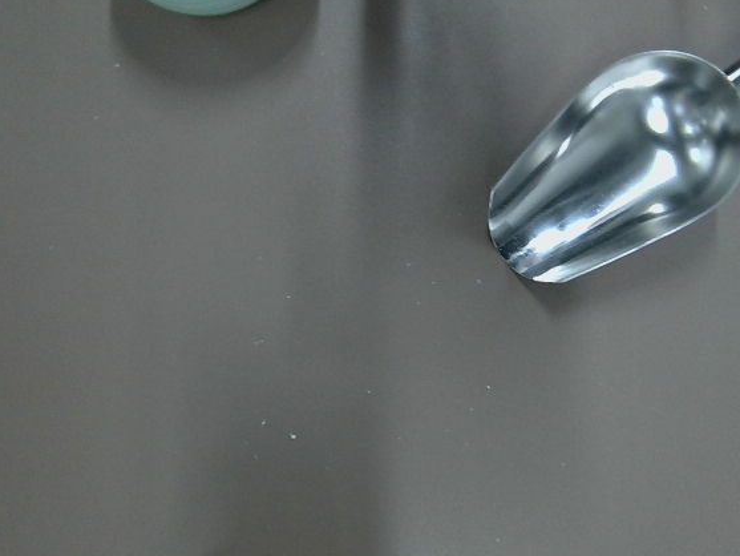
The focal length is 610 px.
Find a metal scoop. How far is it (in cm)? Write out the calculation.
Location: (648, 145)
Edges: (627, 57), (705, 213)
Apparent size = sqrt((705 - 627)^2 + (213 - 57)^2) = 174 px
Real size: about 9.6 cm
Depth = focal length * real size / apparent size = 610 * 9.6 / 174 = 33.7 cm
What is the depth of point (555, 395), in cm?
35.6
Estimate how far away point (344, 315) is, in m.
0.367
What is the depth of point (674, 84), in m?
0.338
